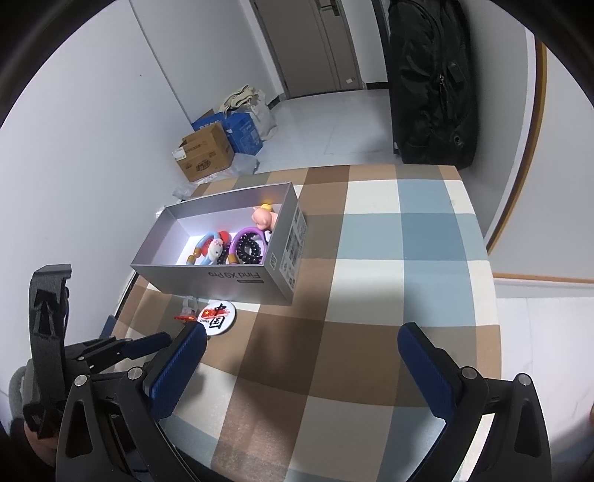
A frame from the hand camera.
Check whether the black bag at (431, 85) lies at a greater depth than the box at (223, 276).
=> Yes
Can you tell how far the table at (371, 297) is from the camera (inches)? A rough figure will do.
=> 7 inches
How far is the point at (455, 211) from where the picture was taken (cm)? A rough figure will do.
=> 21 centimeters
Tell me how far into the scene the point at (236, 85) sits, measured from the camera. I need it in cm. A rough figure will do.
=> 141 centimeters
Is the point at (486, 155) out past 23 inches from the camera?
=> No
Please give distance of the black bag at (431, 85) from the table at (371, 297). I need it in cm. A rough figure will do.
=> 37 centimeters
